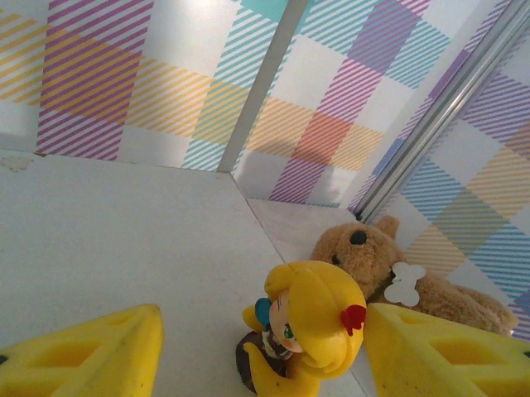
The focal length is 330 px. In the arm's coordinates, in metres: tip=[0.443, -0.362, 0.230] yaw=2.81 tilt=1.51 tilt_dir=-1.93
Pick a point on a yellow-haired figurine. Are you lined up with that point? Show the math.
Yellow-haired figurine: pixel (310, 331)
Spot straight below the gripper: (209, 396)
Gap right in the image ≈ 0.014 m
Gap up in the image ≈ 0.000 m
Image right, in the arm's axes = (cos(yaw), sin(yaw)) = (cos(2.81), sin(2.81)) = (-0.946, 0.326)
Image up, in the arm's axes = (-sin(yaw), cos(yaw)) = (-0.326, -0.946)
Move = gap right × image right + gap up × image up = 0.014 × (-0.946, 0.326) + 0.000 × (-0.326, -0.946) = (-0.013, 0.005) m
Goal = tip + move = (0.443, -0.362) + (-0.013, 0.005) = (0.430, -0.357) m
Distance to move = √((-0.013)² + 0.005²) = 0.014 m
Lined up (within 0.02 m)? 0.014 < 0.02, so yes
